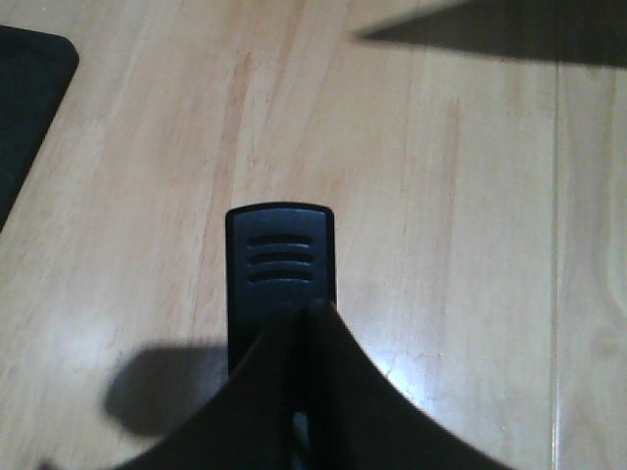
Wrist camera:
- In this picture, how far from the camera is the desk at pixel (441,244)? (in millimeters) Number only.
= 227
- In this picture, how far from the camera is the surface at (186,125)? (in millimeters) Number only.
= 262
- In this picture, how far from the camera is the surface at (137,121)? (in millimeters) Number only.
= 265
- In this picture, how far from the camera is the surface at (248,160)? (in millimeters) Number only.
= 251
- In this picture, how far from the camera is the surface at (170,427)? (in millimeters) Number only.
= 203
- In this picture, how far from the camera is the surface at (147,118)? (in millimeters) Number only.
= 265
